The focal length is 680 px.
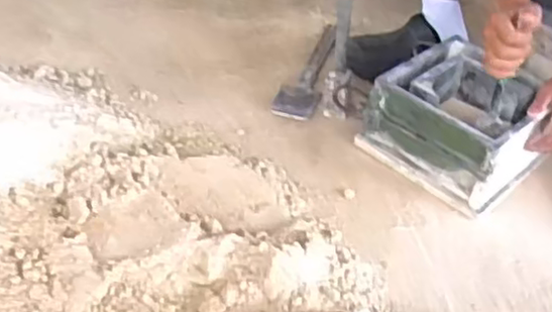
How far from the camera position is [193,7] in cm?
149.6

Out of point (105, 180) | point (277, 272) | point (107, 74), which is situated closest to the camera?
point (277, 272)

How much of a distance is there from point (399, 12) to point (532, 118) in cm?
53.5

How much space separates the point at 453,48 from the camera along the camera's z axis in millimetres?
1156

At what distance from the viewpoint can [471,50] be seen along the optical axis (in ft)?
3.78

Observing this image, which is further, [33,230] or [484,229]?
[484,229]

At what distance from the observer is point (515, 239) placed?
0.99m

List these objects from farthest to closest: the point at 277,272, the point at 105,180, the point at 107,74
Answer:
the point at 107,74 > the point at 105,180 > the point at 277,272

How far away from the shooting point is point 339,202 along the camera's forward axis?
3.370ft

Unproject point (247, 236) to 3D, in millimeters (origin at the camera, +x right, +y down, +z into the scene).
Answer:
(-38, 108, 910)

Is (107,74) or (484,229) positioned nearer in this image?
(484,229)

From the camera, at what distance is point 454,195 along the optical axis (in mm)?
1015

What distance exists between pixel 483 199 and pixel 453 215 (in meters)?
0.05

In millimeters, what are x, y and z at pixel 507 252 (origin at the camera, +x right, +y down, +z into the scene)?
(336, 141, 979)

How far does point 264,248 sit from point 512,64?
416mm

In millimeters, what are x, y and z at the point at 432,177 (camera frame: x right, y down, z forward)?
(241, 33, 1042)

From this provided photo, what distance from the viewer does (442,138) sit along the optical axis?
1.00 metres

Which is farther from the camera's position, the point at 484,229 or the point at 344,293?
the point at 484,229

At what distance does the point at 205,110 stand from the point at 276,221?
1.070ft

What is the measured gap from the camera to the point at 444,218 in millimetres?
1011

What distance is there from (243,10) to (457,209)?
0.71m

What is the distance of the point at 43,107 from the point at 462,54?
681mm

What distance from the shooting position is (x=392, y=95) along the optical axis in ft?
3.43
